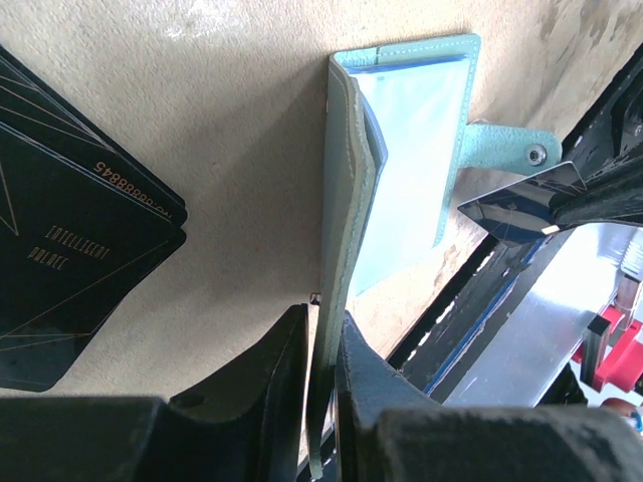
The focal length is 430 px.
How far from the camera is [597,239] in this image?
47.1 cm

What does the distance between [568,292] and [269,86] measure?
1.582 ft

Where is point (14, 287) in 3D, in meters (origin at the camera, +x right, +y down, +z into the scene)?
(-0.070, 0.011, 0.101)

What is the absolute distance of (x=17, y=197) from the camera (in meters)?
0.09

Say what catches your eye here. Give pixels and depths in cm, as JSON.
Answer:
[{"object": "black rounded rectangle", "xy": [21, 221], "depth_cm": 9.6}]

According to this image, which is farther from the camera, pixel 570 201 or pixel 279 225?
pixel 570 201

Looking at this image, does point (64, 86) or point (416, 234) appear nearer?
point (64, 86)

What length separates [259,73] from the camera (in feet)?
0.41

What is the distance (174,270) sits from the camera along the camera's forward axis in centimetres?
13.9

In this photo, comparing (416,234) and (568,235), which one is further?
(568,235)

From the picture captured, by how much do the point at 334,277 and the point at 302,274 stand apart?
0.257ft

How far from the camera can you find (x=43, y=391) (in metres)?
0.12

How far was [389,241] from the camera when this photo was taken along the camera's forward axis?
0.639 feet

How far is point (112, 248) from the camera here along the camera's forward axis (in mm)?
111

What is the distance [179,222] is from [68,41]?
0.164ft

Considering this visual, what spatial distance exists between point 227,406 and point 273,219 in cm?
9.3

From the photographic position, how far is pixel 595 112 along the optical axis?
30.8cm

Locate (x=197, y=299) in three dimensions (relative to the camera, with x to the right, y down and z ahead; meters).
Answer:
(-0.042, 0.020, 0.150)
